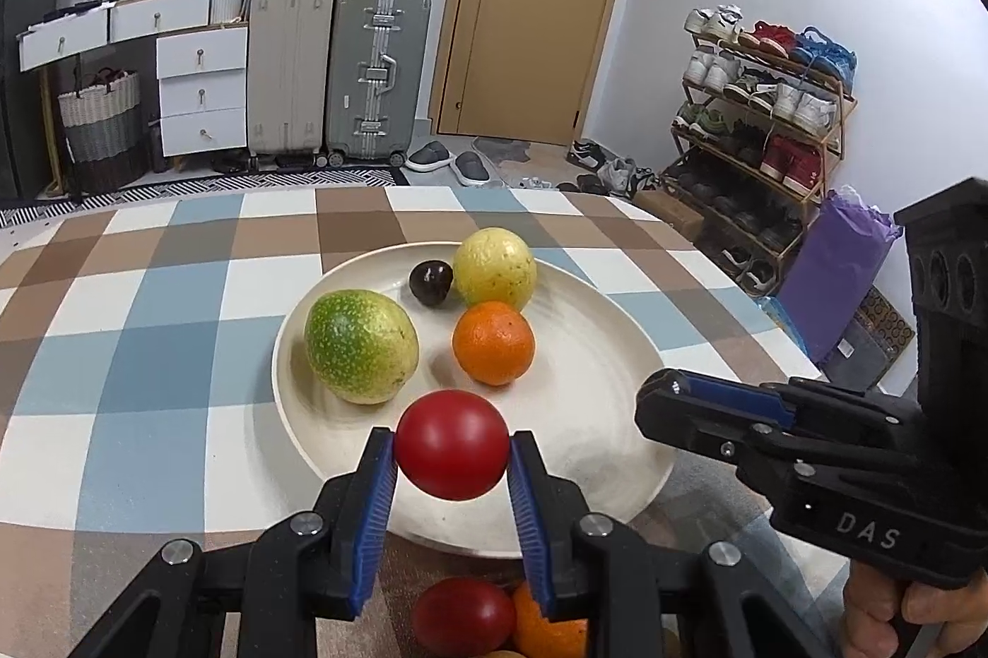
Q1. Should a planner that only sees the left half of the picture be able to grasp the checked cloth located at (x=110, y=338)?
1: no
2: yes
A1. 2

Q2. To spot the checked cloth located at (x=110, y=338) near the end of an edge-to-edge sweep of the photo, should the sweep begin at the left or right edge?
1: right
2: left
A2. 1

